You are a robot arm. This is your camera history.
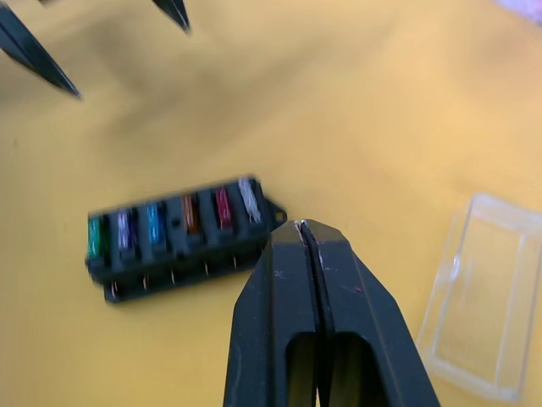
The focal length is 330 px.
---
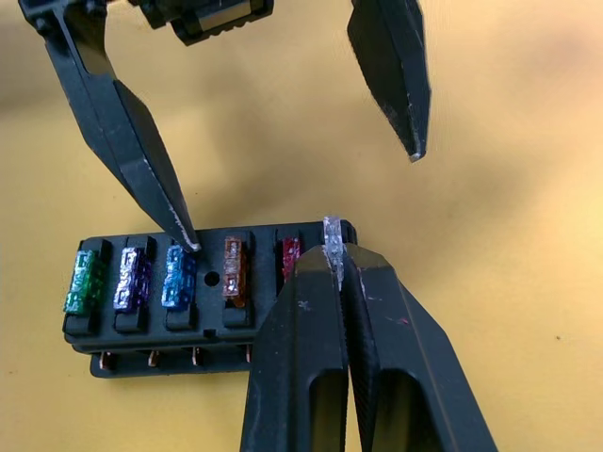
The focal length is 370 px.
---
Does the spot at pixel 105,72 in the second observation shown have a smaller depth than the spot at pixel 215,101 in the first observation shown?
Yes
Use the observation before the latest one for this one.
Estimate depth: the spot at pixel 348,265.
6.9 cm
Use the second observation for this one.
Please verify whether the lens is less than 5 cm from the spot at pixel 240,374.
No
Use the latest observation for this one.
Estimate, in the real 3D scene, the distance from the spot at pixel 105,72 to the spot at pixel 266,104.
7.8 cm
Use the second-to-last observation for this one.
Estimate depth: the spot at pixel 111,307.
17.2 cm
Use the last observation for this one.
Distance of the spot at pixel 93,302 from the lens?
11.4 cm
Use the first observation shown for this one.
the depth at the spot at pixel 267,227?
16.1 cm
